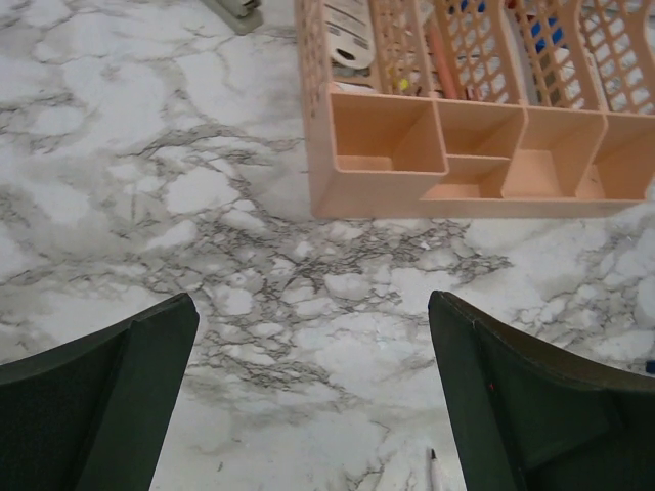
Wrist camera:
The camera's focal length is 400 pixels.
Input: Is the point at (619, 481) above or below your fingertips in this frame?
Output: below
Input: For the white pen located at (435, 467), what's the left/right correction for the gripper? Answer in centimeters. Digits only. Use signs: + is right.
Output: +8.8
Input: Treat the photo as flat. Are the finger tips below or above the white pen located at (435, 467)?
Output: above
